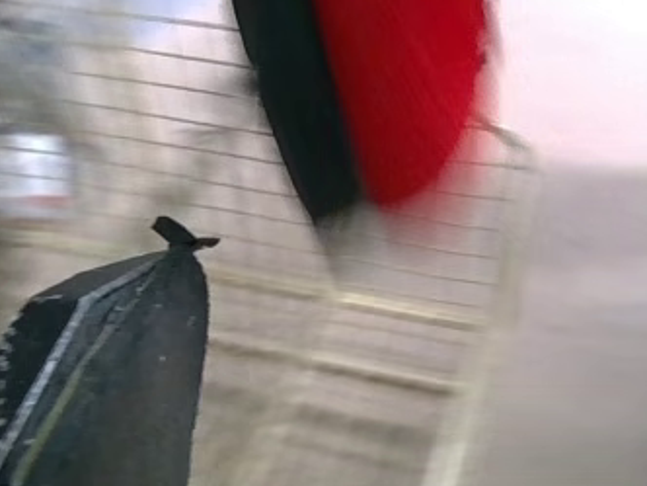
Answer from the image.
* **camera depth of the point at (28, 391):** 0.065 metres
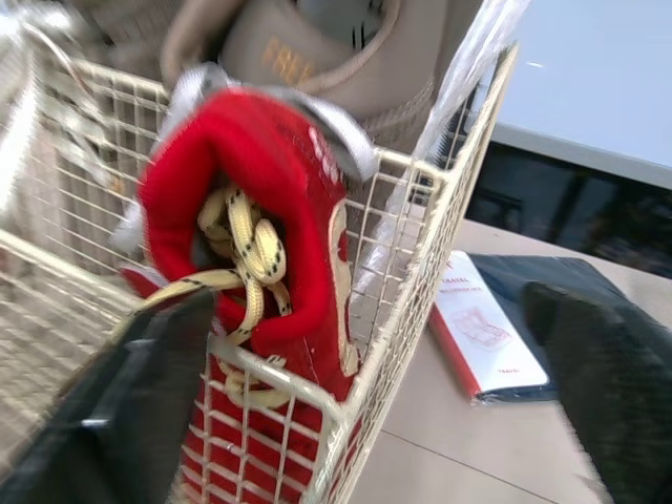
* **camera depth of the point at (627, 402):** 0.065 metres
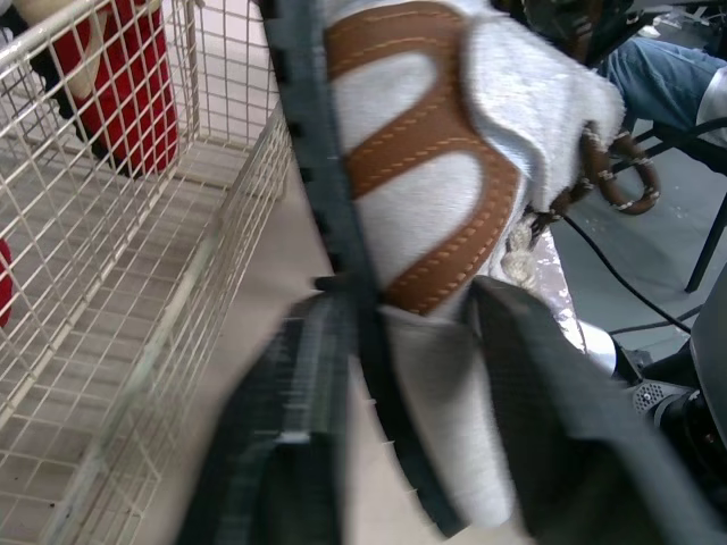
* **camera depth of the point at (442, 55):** 0.089 metres
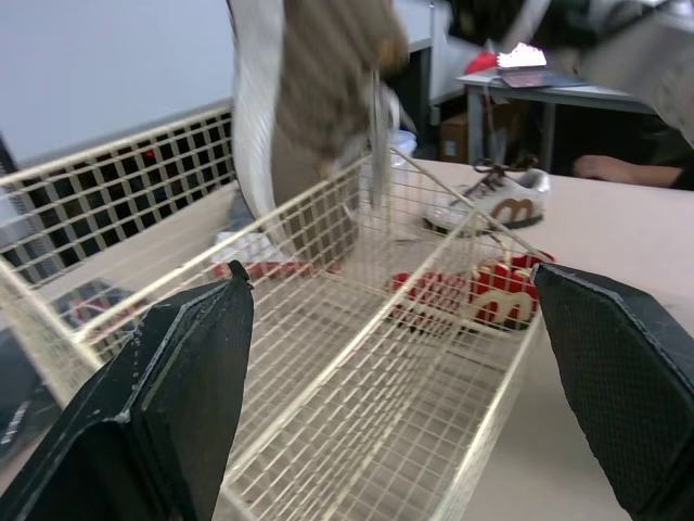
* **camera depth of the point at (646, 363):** 0.063 metres
